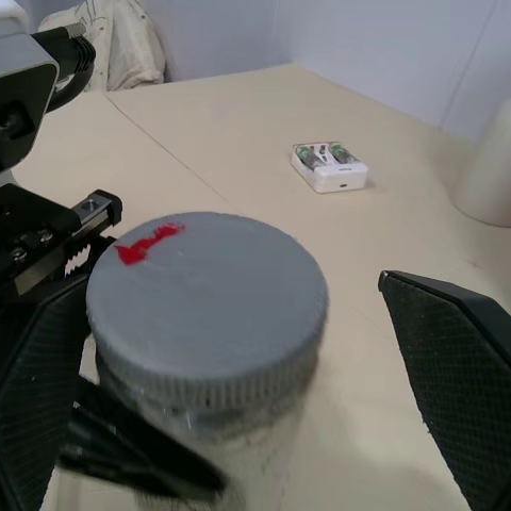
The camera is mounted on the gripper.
[request] Before I pick it up, is the battery charger wider than 110 mm?
[reply] Nope
[request] What's the distance from my viewpoint to the battery charger? Use a full sentence.
[reply] The camera sees the battery charger at a depth of 460 mm.
